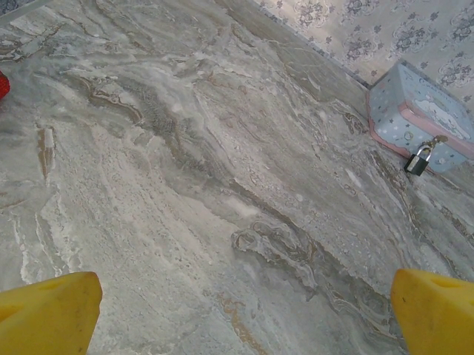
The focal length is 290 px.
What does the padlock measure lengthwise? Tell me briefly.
The actual length of the padlock is close to 5.5 cm.
